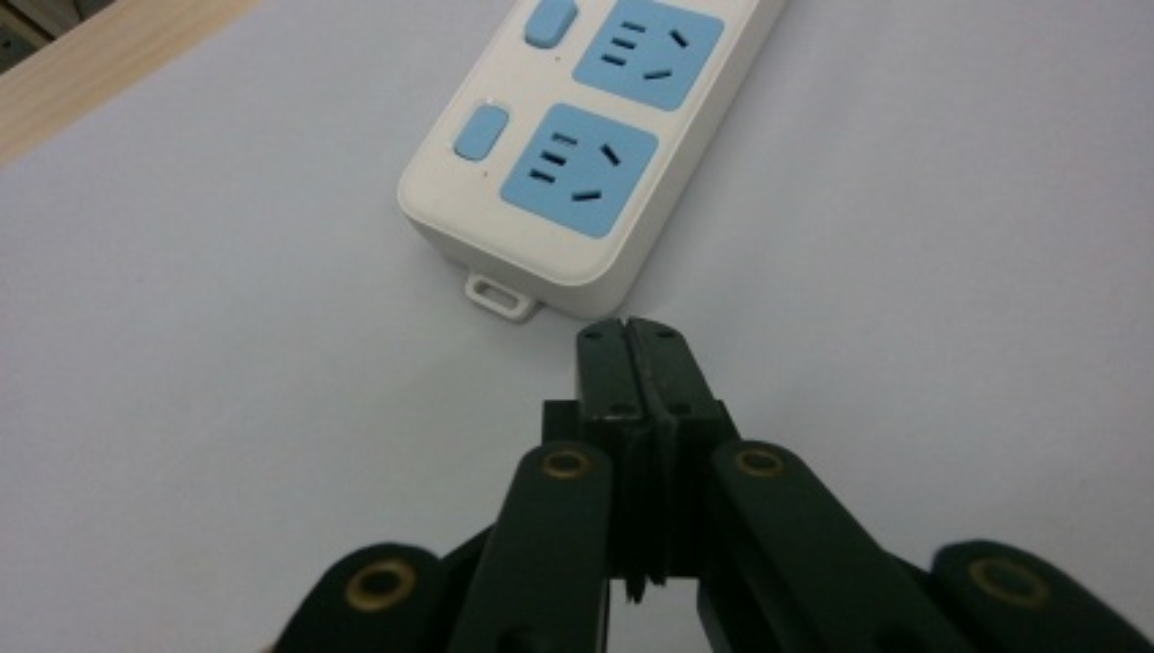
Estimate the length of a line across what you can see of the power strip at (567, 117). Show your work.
Real size ≈ 7.2 cm
Edges: (477, 68), (685, 182)
Size in pixels = √((685 − 477)² + (182 − 68)²) = 237 px
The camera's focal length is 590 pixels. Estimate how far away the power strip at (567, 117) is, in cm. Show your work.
Depth = focal length × real size ÷ size in pixels = 590 × 7.2 ÷ 237 = 17.9 cm
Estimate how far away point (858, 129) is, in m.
0.183
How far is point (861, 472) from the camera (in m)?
0.153
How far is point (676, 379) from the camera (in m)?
0.090
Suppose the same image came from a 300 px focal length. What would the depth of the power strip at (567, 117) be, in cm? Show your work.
Depth = focal length × real size ÷ size in pixels = 300 × 7.2 ÷ 237 = 9.1 cm
